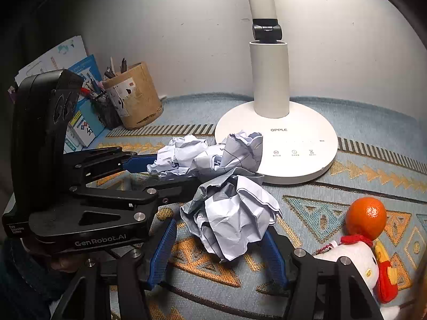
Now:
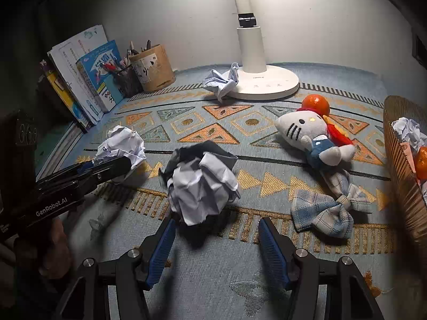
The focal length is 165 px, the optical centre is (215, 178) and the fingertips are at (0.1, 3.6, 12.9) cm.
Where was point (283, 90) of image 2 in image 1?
[318, 167]
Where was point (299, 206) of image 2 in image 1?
out of view
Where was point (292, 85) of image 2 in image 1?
[330, 155]
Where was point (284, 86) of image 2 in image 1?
[319, 156]
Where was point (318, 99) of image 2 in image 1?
[376, 211]
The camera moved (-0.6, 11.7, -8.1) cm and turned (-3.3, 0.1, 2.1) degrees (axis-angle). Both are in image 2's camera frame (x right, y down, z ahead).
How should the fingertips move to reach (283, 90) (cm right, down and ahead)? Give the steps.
In image 1: (318, 167)
Lens distortion: too large to triangulate
Depth by eye: about 21.7 cm
Right of the camera: about 10.6 cm
Down from the camera: about -13.8 cm
From the fingertips = (right, down, depth) - fingertips = (10.6, -13.8, 21.7) - (0.1, 3.6, 12.9) = (10.5, -17.4, 8.8) cm
Between the fingers? no
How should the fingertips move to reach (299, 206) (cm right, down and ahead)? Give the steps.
In image 1: out of view, so can't triangulate
Depth by eye: about 12.2 cm
Right of the camera: about 6.9 cm
Down from the camera: about 2.3 cm
From the fingertips = (right, down, depth) - fingertips = (6.9, 2.3, 12.2) - (0.1, 3.6, 12.9) = (6.8, -1.3, -0.7) cm
Between the fingers? no
